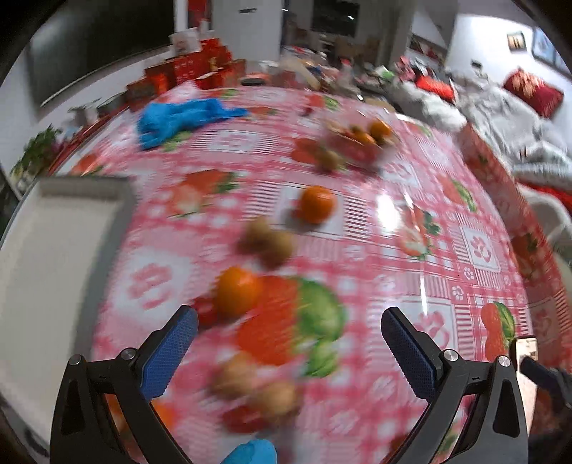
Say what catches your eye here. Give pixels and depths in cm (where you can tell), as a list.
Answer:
- small red fruit (206, 311): 16.0 cm
- white tray (54, 250)
- orange (238, 291): 14.4 cm

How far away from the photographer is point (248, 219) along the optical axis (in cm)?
21.6

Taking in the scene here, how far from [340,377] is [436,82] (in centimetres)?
262.1

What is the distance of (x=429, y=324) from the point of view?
0.162 m

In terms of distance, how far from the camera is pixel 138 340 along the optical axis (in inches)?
5.38

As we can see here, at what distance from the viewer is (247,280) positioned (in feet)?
0.489

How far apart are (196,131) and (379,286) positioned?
36.6 cm

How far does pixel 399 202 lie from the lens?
0.252 meters

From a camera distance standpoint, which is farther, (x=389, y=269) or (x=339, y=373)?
(x=389, y=269)

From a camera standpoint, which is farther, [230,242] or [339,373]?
[230,242]

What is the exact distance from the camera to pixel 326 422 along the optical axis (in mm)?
117

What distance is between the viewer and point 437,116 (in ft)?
3.602

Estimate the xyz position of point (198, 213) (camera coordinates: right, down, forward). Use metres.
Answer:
(-0.094, -0.032, 0.217)

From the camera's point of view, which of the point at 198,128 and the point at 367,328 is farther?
the point at 198,128

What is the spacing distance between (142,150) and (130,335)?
0.303 metres

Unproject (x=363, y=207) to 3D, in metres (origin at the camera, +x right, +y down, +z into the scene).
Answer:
(0.086, -0.042, 0.240)

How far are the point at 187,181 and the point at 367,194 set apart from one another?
0.731ft

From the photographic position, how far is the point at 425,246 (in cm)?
21.5
